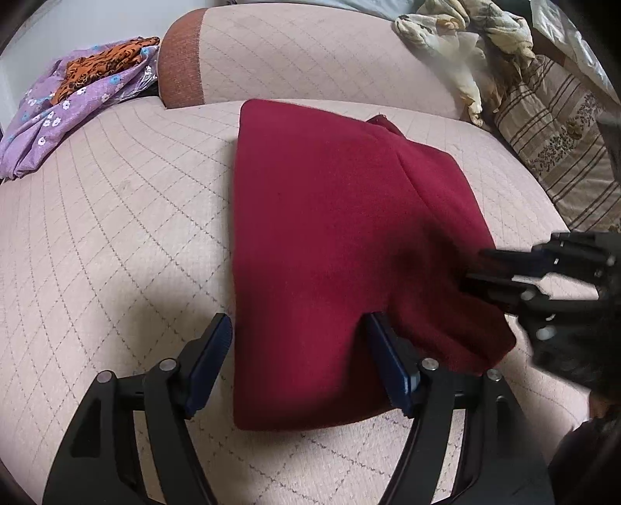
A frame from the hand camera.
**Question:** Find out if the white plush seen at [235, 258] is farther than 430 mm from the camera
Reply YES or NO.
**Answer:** I'd need a view that shows the white plush, and this one doesn't.

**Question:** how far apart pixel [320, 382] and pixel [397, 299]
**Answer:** Estimated: 58 mm.

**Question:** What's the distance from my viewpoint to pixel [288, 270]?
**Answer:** It's 119 mm away.

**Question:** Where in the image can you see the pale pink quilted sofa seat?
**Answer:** [117, 218]

